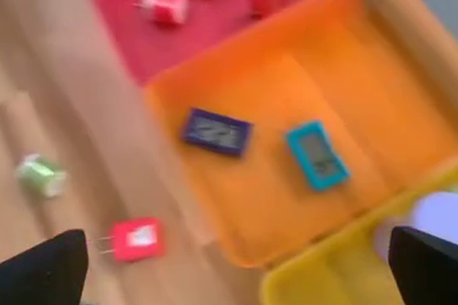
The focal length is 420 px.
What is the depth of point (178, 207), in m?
0.41
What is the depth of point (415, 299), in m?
0.10
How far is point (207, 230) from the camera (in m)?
0.40
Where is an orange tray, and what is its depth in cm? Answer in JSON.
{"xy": [353, 62], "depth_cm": 42.7}
